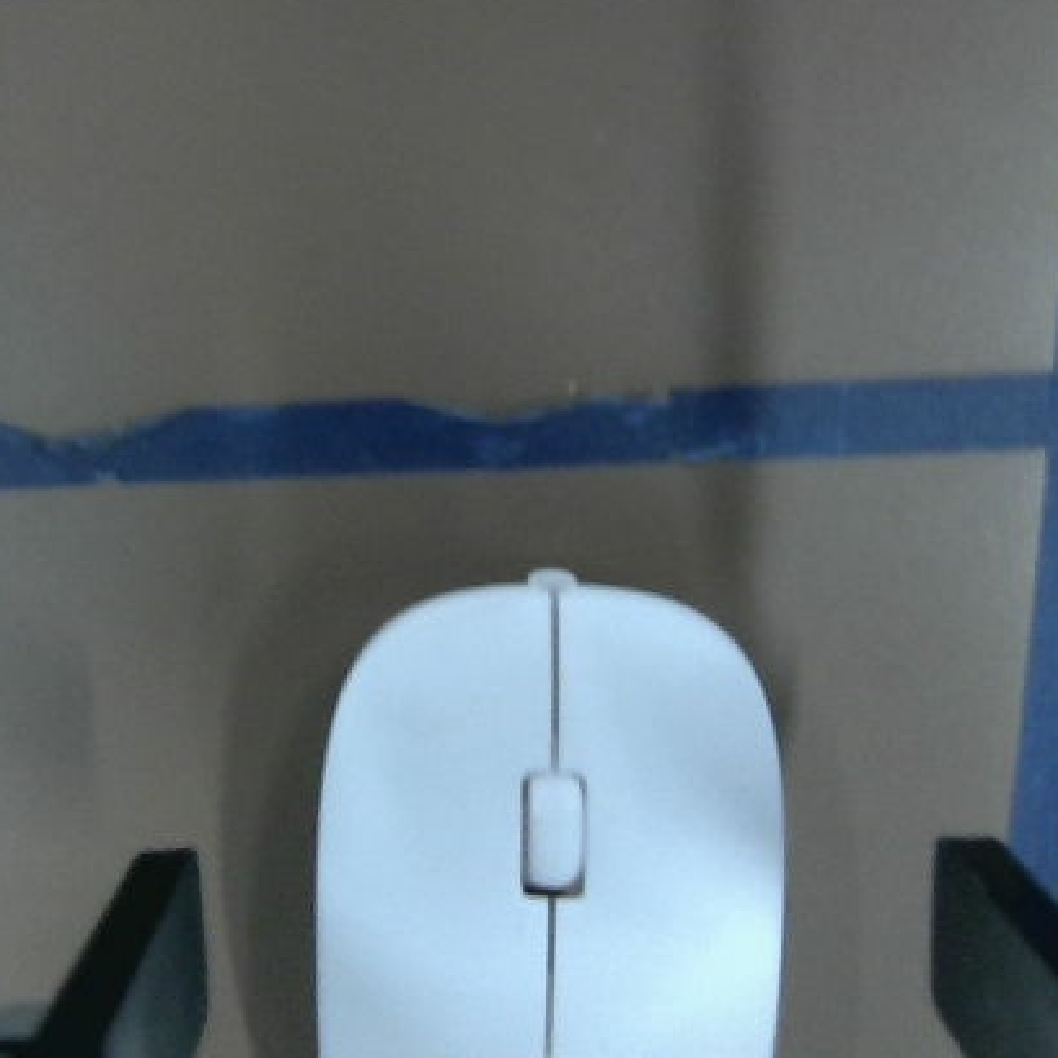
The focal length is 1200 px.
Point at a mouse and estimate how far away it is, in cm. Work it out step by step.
Position in the image: (554, 857)
Endpoints: (319, 813), (782, 813)
Size in pixels = 782 - 319 = 463 px
Real size ≈ 5.5 cm
Distance from the camera = focal length · real size / size in pixels = 1200 · 5.5 / 463 = 14.3 cm
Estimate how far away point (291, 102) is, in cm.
13.8
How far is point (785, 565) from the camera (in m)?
0.15
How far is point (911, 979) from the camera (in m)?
0.17
